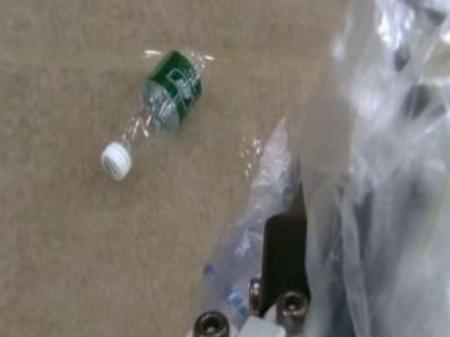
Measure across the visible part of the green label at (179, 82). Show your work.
Actual span ≈ 4.6 cm
Edges: (167, 92), (196, 71)
Span in pixels = sqrt((196 - 167)^2 + (92 - 71)^2) = 36 px
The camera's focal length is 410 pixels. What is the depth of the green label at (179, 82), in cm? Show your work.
Distance from the camera = focal length * actual span / span in pixels = 410 * 4.6 / 36 = 52.4 cm
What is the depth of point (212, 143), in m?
0.548
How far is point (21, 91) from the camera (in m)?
0.466
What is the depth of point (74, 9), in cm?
52.1
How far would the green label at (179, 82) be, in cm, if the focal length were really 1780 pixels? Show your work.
Distance from the camera = focal length * actual span / span in pixels = 1780 * 4.6 / 36 = 227.4 cm
